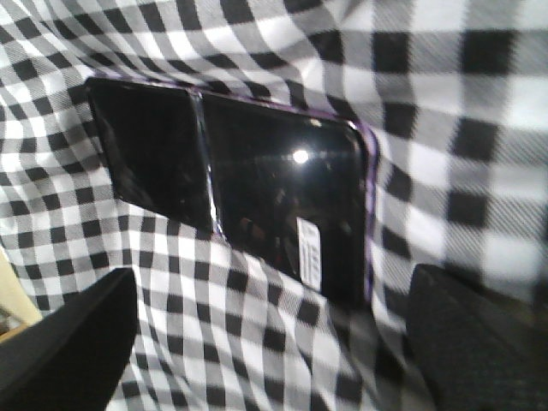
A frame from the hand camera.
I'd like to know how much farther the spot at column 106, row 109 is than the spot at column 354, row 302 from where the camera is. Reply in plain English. The front-to-back separation from the spot at column 354, row 302 back to the spot at column 106, row 109 is 58mm.
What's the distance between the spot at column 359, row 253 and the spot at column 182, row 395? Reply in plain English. Measured in 3D, the distance from the spot at column 359, row 253 to the spot at column 182, row 395 is 154mm.
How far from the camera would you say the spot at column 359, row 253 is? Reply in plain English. Looking through the camera, the spot at column 359, row 253 is about 153mm away.
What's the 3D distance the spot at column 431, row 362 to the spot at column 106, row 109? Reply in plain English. distance from the spot at column 431, row 362 to the spot at column 106, row 109 is roughly 192mm
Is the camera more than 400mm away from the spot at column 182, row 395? no
